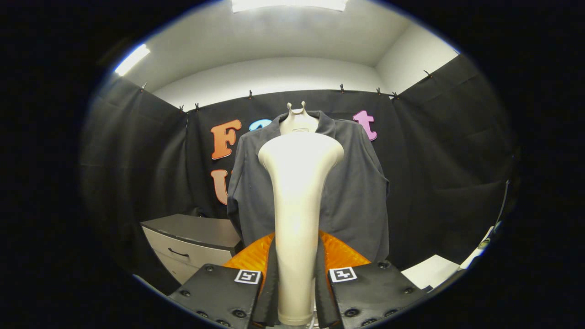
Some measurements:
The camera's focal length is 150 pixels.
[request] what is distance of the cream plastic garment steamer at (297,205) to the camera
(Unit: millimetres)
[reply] about 116 millimetres
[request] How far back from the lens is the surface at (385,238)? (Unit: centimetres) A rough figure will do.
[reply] about 34 centimetres
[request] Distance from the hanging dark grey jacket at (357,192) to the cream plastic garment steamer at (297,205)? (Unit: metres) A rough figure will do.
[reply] about 0.31 metres
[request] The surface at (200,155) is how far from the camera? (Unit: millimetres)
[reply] about 1144 millimetres
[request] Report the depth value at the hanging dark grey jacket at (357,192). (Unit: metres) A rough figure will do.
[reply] about 0.38 metres
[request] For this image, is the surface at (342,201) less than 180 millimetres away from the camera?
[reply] nope
